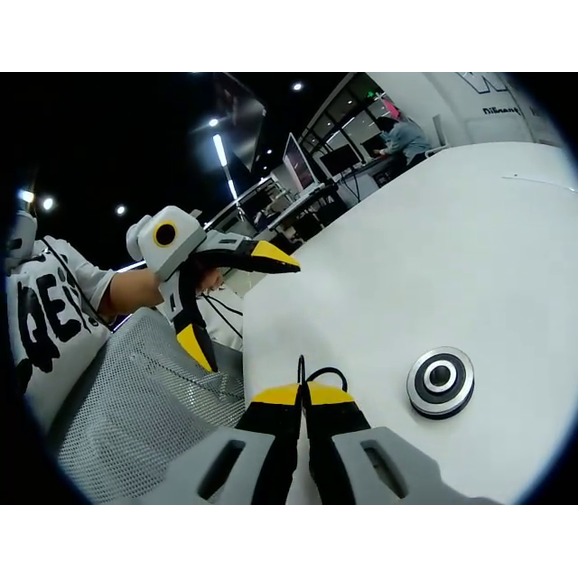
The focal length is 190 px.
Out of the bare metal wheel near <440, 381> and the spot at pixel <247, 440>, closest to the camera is the spot at pixel <247, 440>.
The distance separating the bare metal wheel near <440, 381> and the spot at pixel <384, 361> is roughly 57mm.
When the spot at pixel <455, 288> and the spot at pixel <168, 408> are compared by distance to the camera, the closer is the spot at pixel <455, 288>.
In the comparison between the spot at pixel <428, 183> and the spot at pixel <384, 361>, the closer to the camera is the spot at pixel <384, 361>.
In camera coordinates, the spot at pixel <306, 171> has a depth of 611mm.
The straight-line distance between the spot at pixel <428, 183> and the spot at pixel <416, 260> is 335mm.
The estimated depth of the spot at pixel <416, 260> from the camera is 185mm.
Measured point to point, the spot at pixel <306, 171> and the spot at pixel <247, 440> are 758mm apart.
